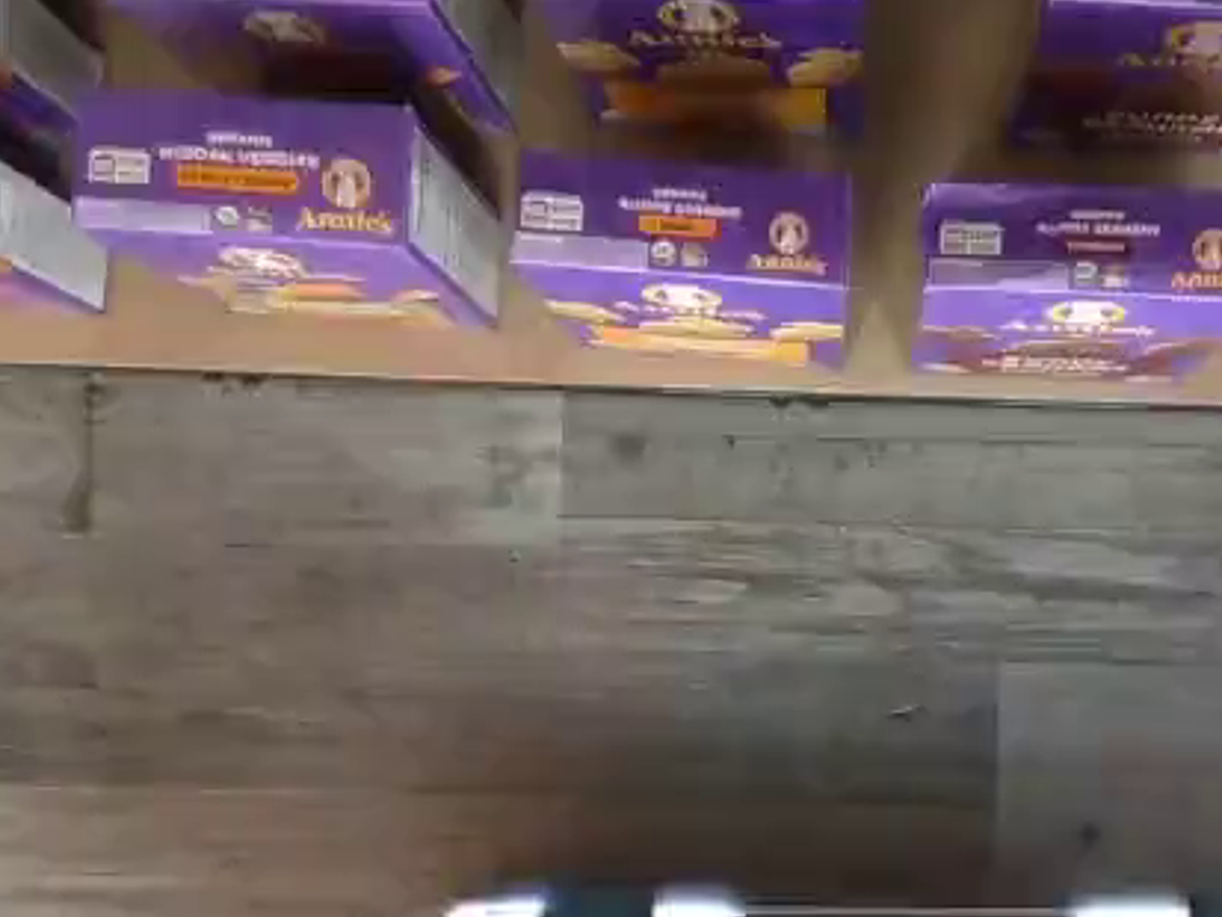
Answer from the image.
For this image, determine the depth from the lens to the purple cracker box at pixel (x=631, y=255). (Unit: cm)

about 73.0 cm

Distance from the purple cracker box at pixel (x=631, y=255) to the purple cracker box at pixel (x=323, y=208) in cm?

about 12.8 cm

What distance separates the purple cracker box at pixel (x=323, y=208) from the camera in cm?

about 73.3 cm

